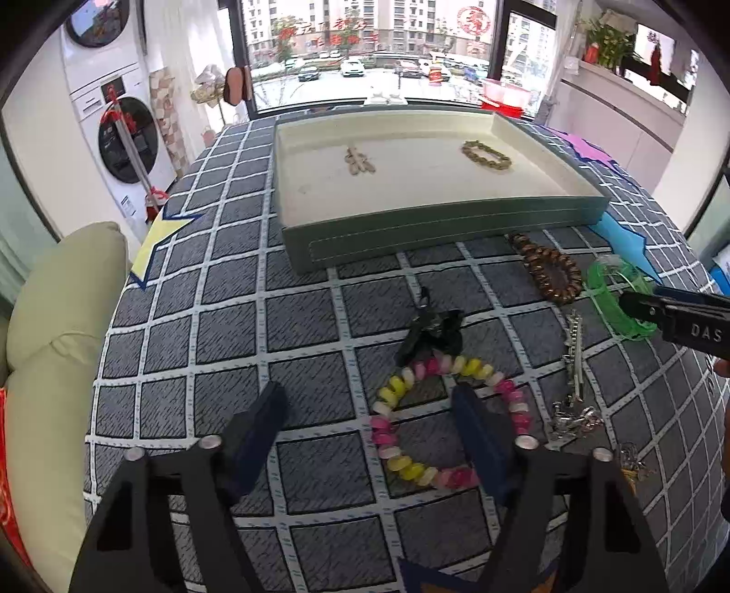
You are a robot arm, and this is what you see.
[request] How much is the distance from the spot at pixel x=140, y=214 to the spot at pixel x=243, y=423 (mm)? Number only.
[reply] 1533
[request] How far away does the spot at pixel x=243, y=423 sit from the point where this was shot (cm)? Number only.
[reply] 8
